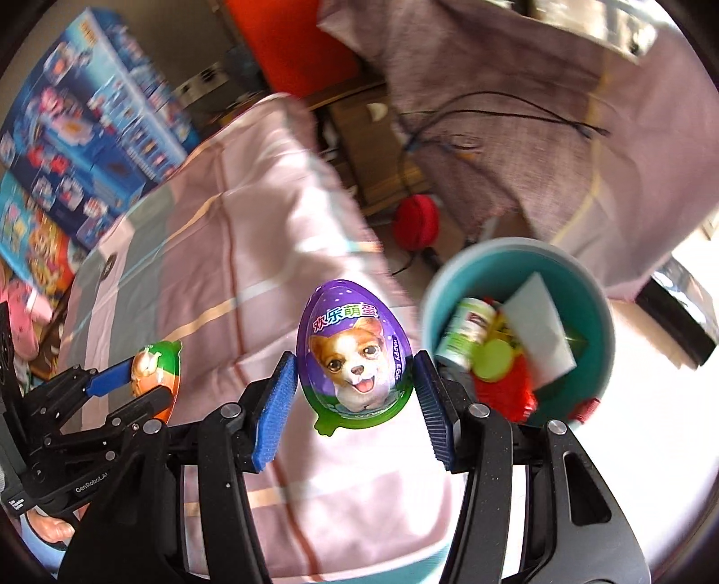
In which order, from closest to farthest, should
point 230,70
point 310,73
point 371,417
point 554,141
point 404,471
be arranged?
1. point 371,417
2. point 404,471
3. point 554,141
4. point 310,73
5. point 230,70

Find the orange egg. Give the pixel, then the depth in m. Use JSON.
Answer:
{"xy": [157, 364], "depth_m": 0.154}

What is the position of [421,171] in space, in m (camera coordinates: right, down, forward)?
(0.112, -0.200, 0.431)

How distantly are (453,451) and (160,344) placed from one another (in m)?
0.205

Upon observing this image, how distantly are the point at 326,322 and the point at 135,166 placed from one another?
0.615 m

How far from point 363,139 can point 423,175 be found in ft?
0.795

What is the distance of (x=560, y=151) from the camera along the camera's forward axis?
0.270 meters

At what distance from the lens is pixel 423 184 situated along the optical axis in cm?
75.3

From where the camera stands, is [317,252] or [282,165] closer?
[317,252]

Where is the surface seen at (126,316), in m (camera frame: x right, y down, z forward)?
(-0.383, 0.045, 0.344)

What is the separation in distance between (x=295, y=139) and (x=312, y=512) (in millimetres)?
455

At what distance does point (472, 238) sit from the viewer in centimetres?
36.3

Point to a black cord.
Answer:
(517, 115)

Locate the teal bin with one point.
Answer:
(602,324)

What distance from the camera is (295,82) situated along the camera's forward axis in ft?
1.565

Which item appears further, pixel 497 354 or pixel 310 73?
pixel 310 73

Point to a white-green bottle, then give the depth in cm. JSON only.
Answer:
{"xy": [463, 335], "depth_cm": 32.5}

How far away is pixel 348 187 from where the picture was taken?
0.685 metres

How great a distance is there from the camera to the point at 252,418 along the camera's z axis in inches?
2.77

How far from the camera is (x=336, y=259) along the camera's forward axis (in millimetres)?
237

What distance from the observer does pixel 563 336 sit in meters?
0.233
